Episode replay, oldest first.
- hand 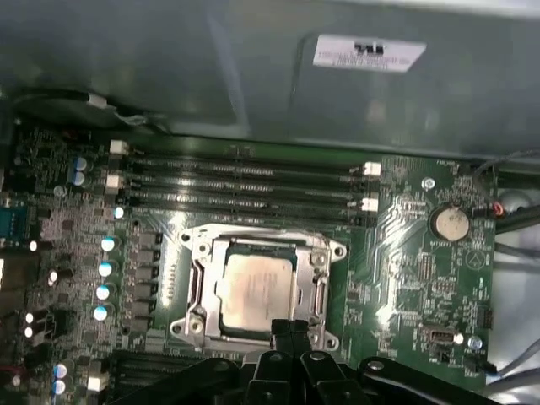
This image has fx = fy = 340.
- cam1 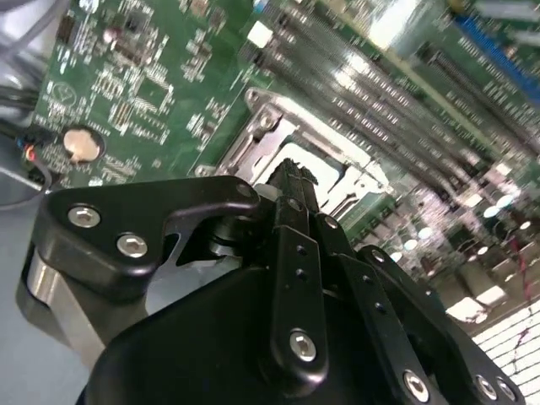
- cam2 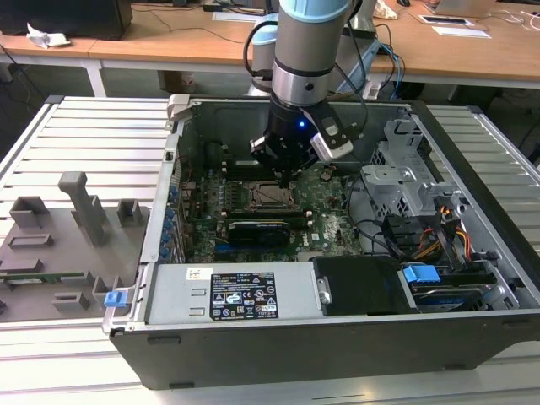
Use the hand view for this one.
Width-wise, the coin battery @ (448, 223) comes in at 0.9 inches.
